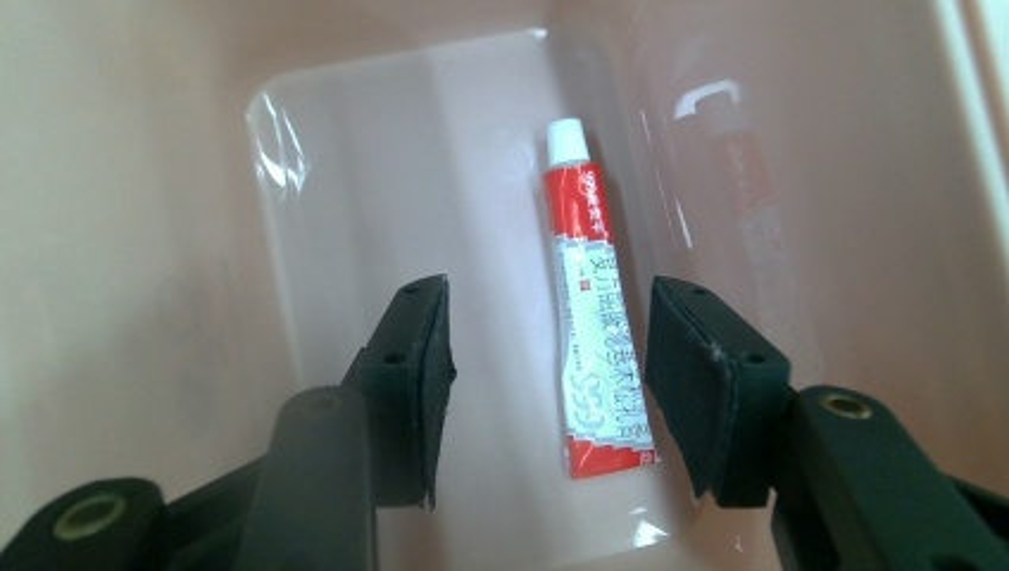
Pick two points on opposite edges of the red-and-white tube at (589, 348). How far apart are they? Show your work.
True size ≈ 12.6 cm
Edge pixels: (547, 129), (614, 472)
Apparent size = √((614 − 547)² + (472 − 129)²) = 349 px
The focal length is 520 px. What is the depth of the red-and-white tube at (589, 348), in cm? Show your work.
Distance = focal length × true size / apparent size = 520 × 12.6 / 349 = 18.8 cm
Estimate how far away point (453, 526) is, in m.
0.191
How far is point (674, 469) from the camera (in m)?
0.196
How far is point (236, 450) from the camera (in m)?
0.143
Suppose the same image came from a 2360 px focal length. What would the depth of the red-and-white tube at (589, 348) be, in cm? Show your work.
Distance = focal length × true size / apparent size = 2360 × 12.6 / 349 = 85.2 cm
